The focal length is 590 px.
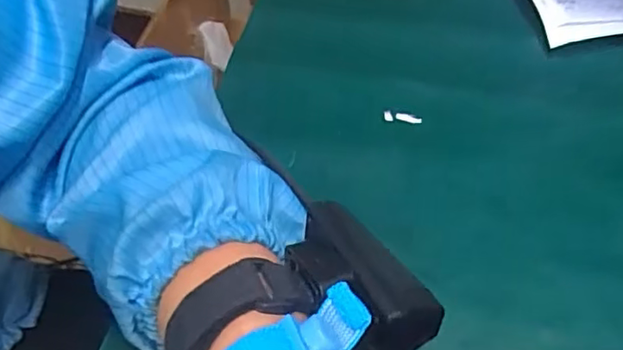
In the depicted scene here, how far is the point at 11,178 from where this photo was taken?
0.293 metres

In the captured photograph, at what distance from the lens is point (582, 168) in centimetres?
36.9

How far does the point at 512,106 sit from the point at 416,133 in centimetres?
8.0

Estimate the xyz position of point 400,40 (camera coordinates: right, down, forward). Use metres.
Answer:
(0.069, -0.099, 0.448)

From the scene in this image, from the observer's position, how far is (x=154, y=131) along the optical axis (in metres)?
0.289

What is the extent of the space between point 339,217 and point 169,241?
0.069m

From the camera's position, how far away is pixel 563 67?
427 millimetres

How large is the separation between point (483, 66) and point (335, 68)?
11.0 centimetres

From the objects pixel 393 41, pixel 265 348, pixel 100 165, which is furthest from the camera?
pixel 393 41

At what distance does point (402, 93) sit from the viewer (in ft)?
1.356

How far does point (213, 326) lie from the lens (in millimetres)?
205

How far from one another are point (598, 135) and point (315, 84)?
0.202 meters

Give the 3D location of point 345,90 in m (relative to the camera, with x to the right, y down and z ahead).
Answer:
(0.026, -0.059, 0.428)

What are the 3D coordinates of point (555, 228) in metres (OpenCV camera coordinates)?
(0.147, 0.031, 0.338)

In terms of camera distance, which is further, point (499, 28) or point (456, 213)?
point (499, 28)

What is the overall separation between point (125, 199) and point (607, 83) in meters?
0.340

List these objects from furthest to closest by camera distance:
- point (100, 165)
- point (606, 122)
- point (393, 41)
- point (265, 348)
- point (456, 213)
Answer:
point (393, 41)
point (606, 122)
point (456, 213)
point (100, 165)
point (265, 348)

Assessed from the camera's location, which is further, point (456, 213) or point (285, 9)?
point (285, 9)

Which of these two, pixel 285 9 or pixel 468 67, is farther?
pixel 285 9

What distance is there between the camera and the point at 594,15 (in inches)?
17.41

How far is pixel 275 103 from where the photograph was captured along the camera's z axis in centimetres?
43.1

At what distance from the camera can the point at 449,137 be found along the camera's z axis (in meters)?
0.390

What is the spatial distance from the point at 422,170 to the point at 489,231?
59 millimetres
